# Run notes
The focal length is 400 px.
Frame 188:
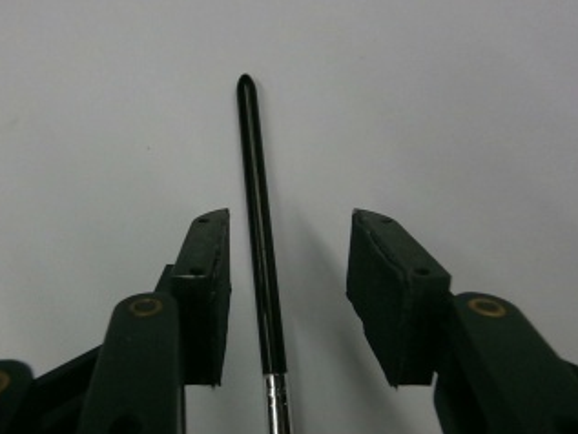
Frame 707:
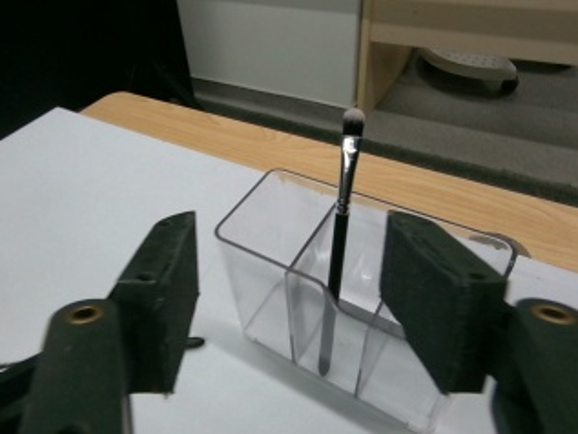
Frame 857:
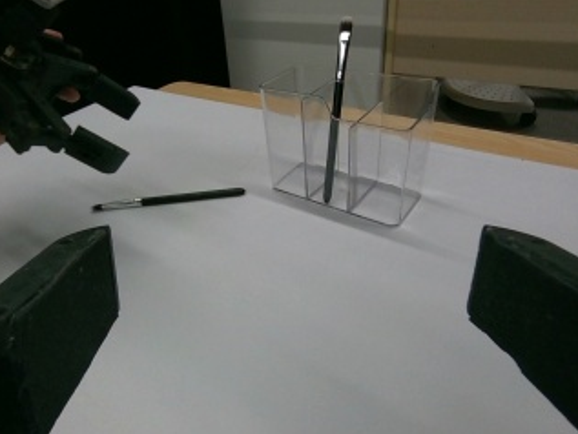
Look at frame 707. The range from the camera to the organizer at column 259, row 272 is 0.196m.
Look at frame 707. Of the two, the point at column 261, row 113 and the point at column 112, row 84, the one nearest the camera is the point at column 112, row 84.
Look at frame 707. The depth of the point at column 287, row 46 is 1.452m.
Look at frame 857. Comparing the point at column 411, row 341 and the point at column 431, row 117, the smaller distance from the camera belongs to the point at column 411, row 341.
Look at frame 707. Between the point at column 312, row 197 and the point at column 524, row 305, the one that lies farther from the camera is the point at column 312, row 197.
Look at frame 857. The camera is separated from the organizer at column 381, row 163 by 0.298m.
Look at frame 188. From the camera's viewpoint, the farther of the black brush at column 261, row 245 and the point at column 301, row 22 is the point at column 301, row 22.
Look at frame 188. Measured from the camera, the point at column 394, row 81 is 0.152m away.
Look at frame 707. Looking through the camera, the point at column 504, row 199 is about 0.376m away.
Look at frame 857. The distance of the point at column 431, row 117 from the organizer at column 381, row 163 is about 0.051m.
